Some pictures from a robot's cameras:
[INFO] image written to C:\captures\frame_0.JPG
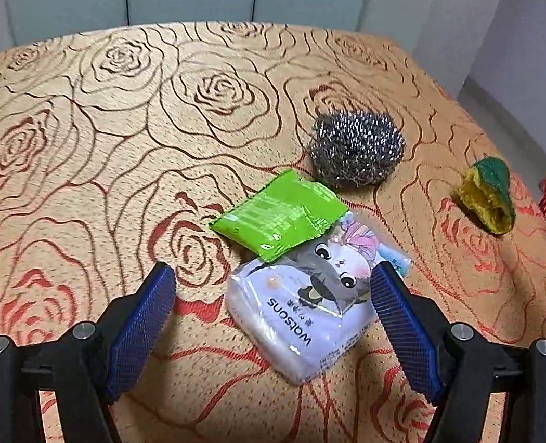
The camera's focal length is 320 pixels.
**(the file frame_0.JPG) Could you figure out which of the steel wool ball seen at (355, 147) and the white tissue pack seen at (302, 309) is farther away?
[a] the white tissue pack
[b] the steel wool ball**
[b] the steel wool ball

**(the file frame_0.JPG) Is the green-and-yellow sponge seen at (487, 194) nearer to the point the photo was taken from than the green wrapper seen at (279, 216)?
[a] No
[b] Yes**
[a] No

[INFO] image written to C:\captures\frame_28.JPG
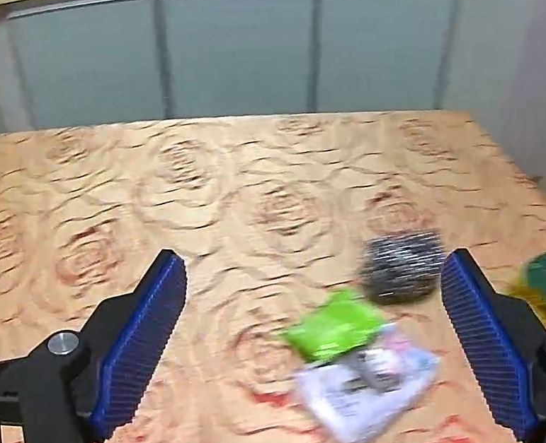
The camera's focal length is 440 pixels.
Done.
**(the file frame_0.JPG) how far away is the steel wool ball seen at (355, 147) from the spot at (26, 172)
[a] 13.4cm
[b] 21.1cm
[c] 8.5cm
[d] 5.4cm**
[b] 21.1cm

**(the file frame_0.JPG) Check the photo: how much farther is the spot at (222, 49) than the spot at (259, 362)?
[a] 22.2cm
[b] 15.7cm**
[b] 15.7cm

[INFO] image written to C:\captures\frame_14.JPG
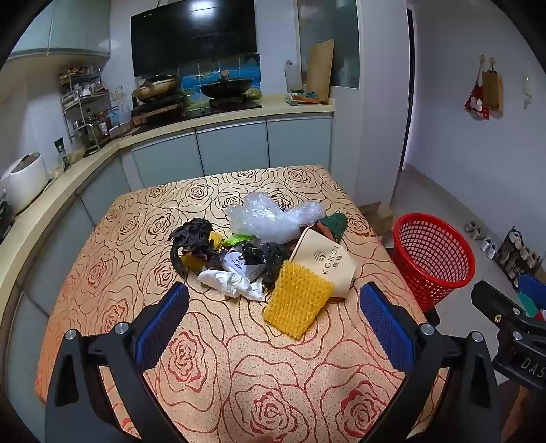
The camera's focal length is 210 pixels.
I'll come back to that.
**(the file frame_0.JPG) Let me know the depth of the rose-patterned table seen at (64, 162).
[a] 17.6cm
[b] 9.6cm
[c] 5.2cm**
[a] 17.6cm

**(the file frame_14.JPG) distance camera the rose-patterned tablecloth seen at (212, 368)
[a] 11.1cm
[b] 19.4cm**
[b] 19.4cm

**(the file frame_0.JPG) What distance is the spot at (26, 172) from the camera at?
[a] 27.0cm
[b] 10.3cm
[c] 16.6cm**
[c] 16.6cm

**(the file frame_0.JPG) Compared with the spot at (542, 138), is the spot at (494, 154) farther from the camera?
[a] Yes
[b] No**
[b] No

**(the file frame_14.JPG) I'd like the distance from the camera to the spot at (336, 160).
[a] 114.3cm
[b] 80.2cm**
[a] 114.3cm

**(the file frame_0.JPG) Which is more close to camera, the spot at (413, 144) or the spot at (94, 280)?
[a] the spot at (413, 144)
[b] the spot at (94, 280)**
[b] the spot at (94, 280)

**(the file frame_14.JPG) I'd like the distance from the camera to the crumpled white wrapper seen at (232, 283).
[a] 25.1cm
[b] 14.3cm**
[a] 25.1cm

